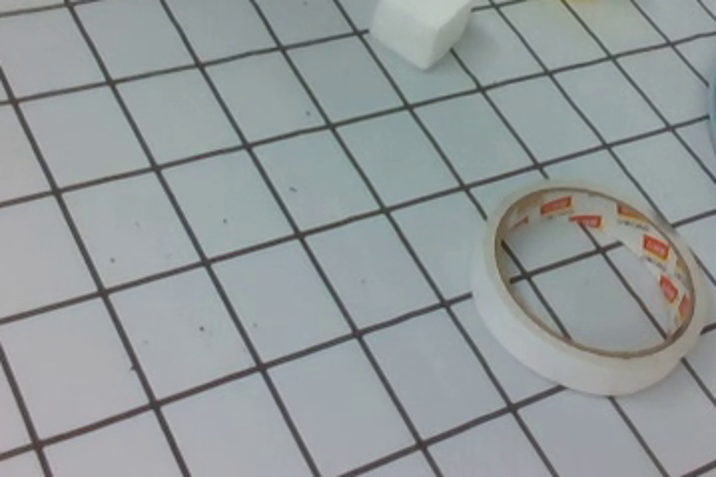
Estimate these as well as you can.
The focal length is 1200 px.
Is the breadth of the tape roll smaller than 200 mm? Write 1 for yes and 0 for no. 1
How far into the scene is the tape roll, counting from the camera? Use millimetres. 428
